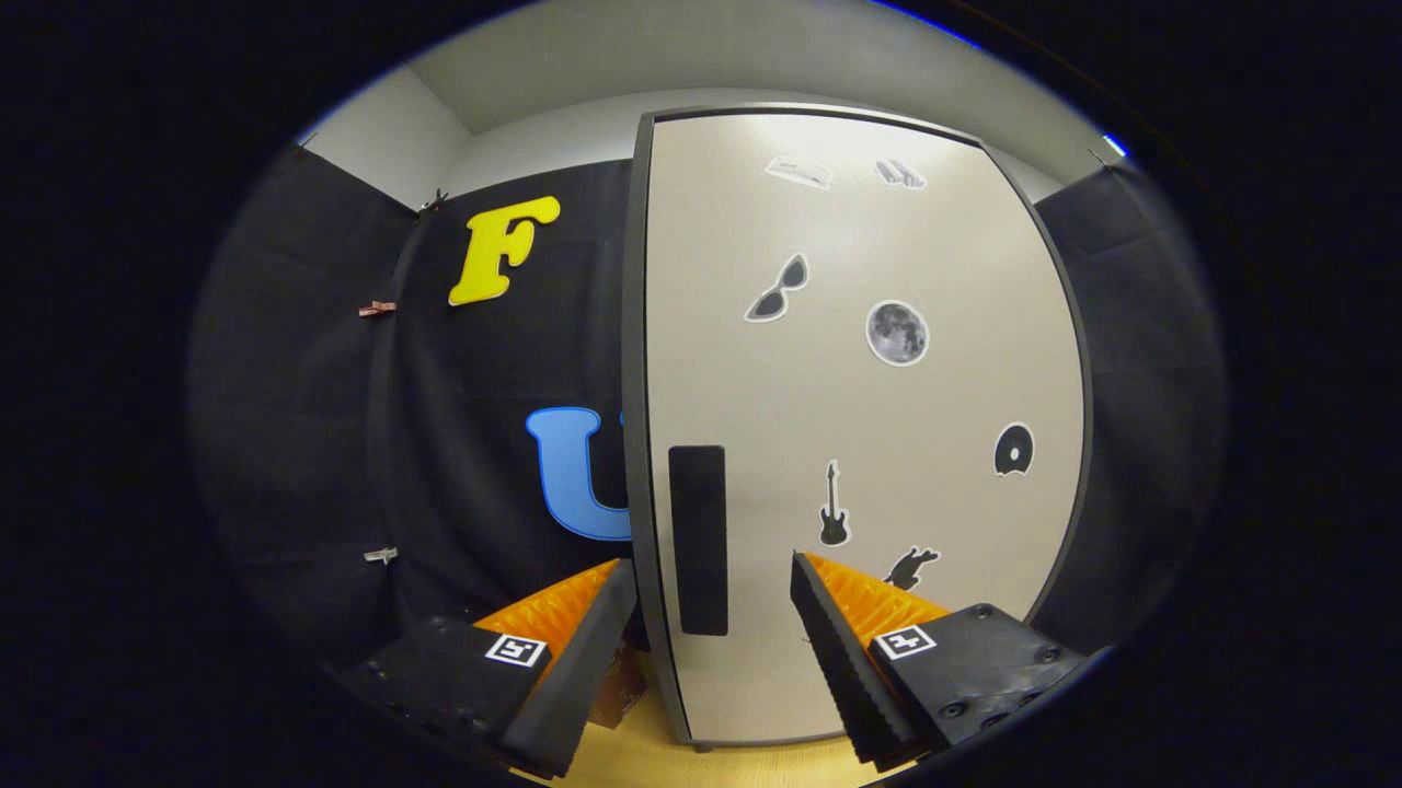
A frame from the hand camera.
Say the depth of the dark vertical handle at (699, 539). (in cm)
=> 20.5
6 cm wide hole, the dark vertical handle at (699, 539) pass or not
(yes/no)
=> Yes
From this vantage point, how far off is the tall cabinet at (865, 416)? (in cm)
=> 20.2
